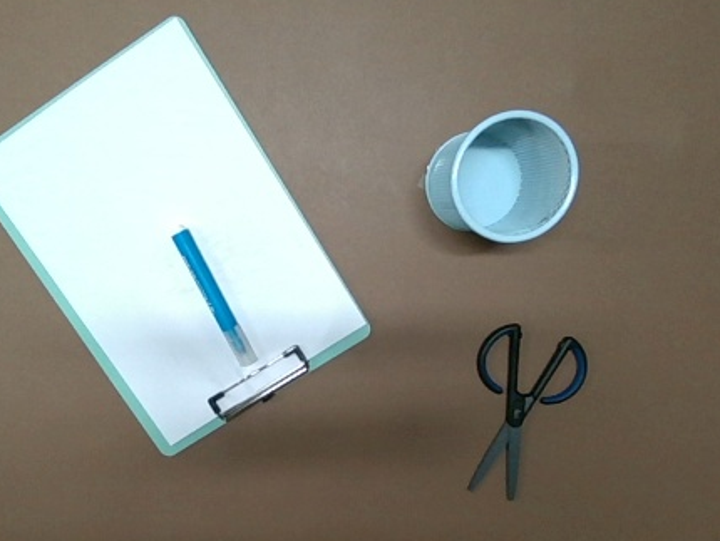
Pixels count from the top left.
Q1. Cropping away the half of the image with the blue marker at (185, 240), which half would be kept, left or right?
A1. right

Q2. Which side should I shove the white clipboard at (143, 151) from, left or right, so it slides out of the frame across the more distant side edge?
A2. left

